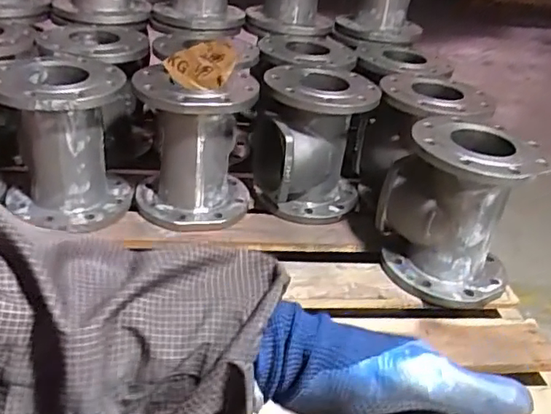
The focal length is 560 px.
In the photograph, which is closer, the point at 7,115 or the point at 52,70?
the point at 52,70

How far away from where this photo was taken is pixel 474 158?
0.794 meters

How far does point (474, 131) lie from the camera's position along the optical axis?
87.3cm

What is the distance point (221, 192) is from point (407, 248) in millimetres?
355

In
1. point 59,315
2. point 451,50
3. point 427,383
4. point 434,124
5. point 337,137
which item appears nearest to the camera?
point 59,315

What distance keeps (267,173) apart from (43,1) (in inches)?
25.48

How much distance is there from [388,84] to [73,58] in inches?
22.52

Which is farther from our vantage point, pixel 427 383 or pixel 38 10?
pixel 38 10

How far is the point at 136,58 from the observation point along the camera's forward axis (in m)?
1.087

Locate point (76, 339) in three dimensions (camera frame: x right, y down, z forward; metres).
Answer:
(-0.092, 0.061, 0.256)

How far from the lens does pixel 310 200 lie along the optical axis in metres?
1.078

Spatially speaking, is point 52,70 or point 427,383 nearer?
point 427,383

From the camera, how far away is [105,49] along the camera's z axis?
1076mm

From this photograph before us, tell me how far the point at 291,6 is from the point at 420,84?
1.235 feet

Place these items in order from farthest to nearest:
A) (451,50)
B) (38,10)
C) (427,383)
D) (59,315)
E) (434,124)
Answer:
(451,50)
(38,10)
(434,124)
(427,383)
(59,315)

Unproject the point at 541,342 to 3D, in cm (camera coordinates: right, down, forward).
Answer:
(40.1, 20.4, 83.5)

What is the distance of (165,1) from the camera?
49.62 inches

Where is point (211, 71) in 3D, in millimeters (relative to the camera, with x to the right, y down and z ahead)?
(-109, -231, 948)

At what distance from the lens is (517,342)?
0.826 meters

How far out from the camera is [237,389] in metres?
0.299

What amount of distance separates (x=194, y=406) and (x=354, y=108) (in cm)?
73.3

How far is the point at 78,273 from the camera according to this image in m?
0.300

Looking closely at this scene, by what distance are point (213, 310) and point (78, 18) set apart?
107.8cm
